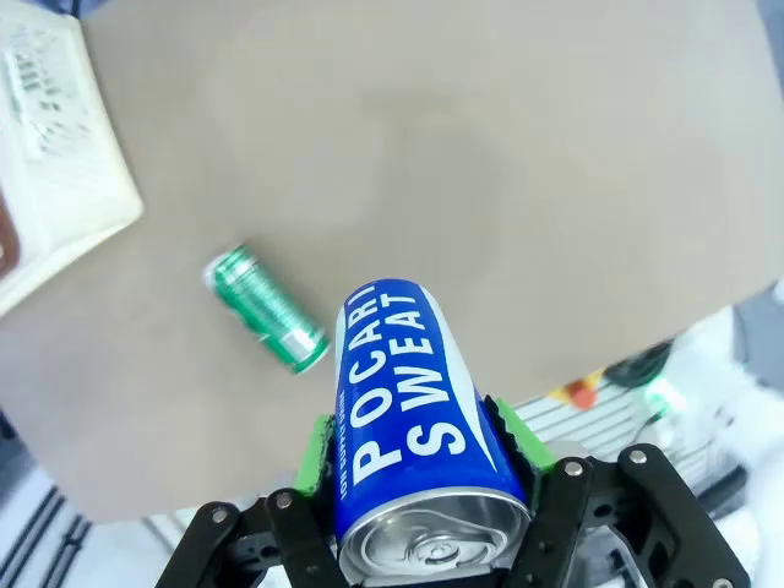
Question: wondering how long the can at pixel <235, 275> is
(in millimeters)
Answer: Estimated 134 mm.

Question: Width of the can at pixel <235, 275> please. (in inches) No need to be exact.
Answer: roughly 2 in

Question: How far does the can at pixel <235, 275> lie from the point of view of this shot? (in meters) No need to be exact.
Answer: 0.38 m from the camera.

